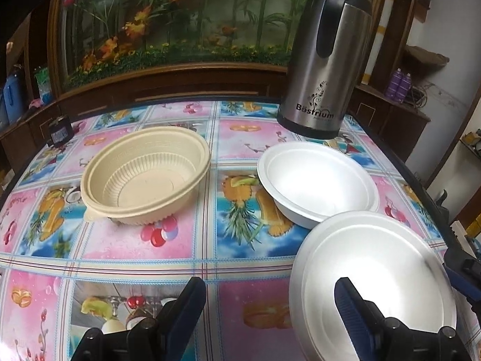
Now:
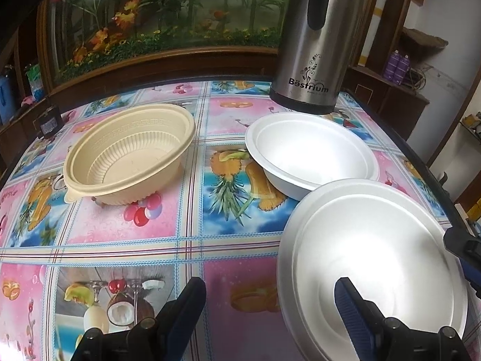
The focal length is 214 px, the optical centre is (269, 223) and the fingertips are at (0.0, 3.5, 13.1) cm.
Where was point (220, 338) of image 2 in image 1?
[233, 351]
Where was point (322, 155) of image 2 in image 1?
[327, 183]
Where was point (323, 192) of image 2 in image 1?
[330, 223]
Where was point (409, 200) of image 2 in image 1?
[406, 229]
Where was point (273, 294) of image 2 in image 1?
[282, 313]
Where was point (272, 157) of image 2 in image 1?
[281, 186]
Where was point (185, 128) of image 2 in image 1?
[200, 156]
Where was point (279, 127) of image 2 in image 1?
[288, 156]
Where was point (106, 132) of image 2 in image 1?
[121, 151]
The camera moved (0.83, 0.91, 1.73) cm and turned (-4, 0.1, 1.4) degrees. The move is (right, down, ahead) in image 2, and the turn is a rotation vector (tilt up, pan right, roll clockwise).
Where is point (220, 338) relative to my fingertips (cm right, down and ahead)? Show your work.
Match in image 1: (233, 351)
Lens distortion: too large to triangulate
Depth: about 12.1 cm
Right of the camera: about -3.2 cm
Down from the camera: about 7.4 cm
Offset = (right, down, depth) - fingertips = (-3.2, 7.4, 12.1) - (0.0, 3.5, 13.1) = (-3.2, 3.9, -1.0) cm
Is that point where the fingertips would close? no
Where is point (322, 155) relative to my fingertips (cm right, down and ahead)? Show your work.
Match in image 1: (327, 183)
Lens distortion: too large to triangulate
Depth: about 22.8 cm
Right of the camera: about 5.9 cm
Down from the camera: about -7.7 cm
Offset = (right, down, depth) - fingertips = (5.9, -7.7, 22.8) - (0.0, 3.5, 13.1) = (5.9, -11.2, 9.7) cm
Is that point where the fingertips would close? no
